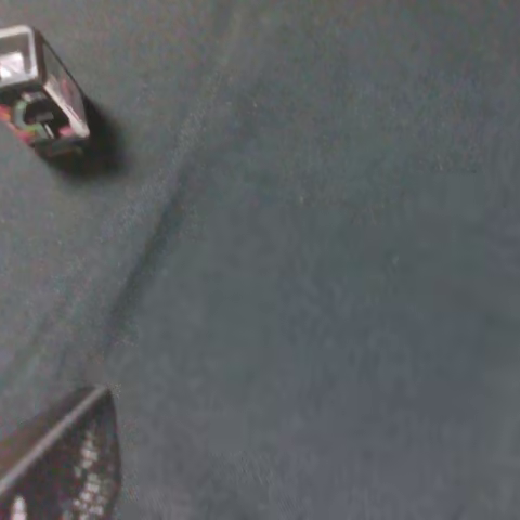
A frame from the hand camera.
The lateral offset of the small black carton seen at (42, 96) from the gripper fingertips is 7 in left.
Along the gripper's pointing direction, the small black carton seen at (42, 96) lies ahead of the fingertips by 12 in.
